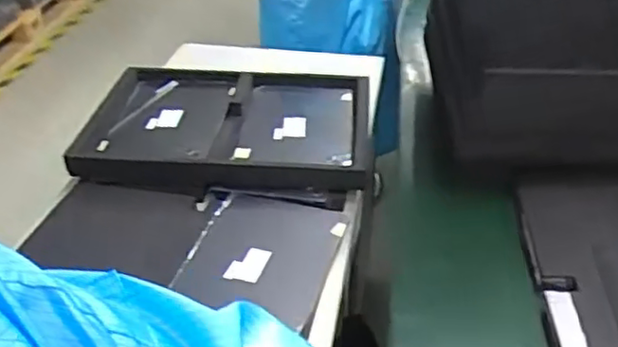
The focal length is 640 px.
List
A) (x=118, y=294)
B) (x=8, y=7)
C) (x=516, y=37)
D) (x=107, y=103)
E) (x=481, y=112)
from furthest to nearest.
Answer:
1. (x=8, y=7)
2. (x=107, y=103)
3. (x=481, y=112)
4. (x=516, y=37)
5. (x=118, y=294)

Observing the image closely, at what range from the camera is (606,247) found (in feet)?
2.02

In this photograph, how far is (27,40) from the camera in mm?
2269

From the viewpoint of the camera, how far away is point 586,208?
0.65m

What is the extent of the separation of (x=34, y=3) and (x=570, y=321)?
84.24 inches

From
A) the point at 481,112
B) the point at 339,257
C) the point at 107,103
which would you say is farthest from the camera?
the point at 107,103

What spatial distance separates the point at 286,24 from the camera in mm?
1415

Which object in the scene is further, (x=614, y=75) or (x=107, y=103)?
(x=107, y=103)

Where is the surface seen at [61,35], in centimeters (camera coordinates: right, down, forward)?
(-89.7, -49.9, 231.6)

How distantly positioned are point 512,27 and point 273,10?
35.86 inches

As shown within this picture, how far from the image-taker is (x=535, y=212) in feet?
2.13

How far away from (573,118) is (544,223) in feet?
0.35

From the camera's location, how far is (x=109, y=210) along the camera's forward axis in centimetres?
87.8

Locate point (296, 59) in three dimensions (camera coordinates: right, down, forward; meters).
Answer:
(-0.025, -0.224, 1.255)

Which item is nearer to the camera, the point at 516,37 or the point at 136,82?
the point at 516,37

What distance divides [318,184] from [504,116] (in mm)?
292

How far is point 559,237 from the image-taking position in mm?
630

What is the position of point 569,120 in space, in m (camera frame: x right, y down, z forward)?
(0.258, -0.052, 0.635)

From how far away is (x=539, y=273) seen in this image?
59.1 centimetres

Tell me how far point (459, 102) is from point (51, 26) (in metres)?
2.05

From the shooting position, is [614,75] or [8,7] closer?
[614,75]

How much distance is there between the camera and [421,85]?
0.94 meters

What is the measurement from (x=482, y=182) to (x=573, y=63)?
0.16 meters
